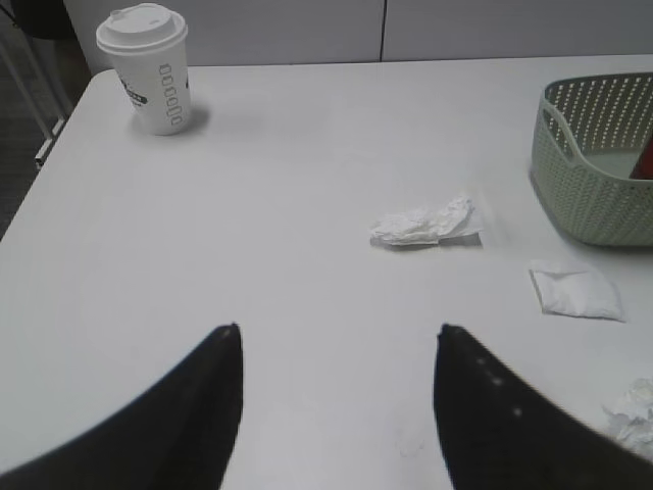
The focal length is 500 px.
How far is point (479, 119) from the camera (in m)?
0.611
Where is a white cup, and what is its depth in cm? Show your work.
Pixel: (141, 36)
Edges: (123, 84), (184, 49)
Apparent span = sqrt((184 - 123)^2 + (84 - 49)^2) = 70 px
Physical span ≈ 7.3 cm
Distance = focal length * physical span / apparent span = 500 * 7.3 / 70 = 52.1 cm
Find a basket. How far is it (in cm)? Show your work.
Pixel: (595, 119)
Edges: (592, 77), (592, 243)
Apparent span = 243 - 77 = 166 px
Physical span ≈ 16.2 cm
Distance = focal length * physical span / apparent span = 500 * 16.2 / 166 = 48.8 cm
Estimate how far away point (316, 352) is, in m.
0.389
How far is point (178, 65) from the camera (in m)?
0.528
